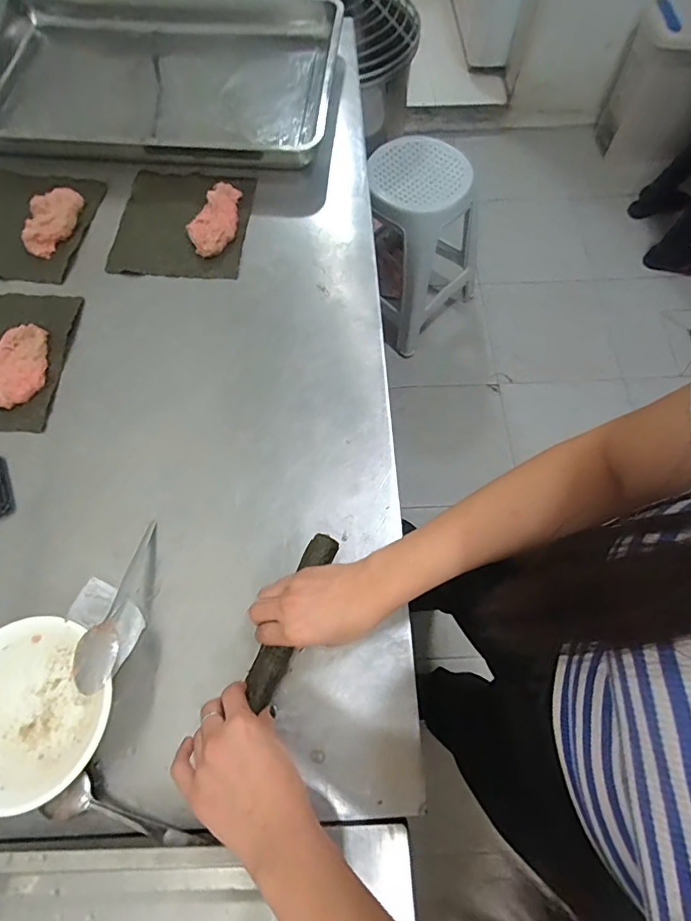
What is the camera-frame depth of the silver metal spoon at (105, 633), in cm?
45.8
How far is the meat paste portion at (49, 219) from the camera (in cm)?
64.9
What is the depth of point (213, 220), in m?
0.634
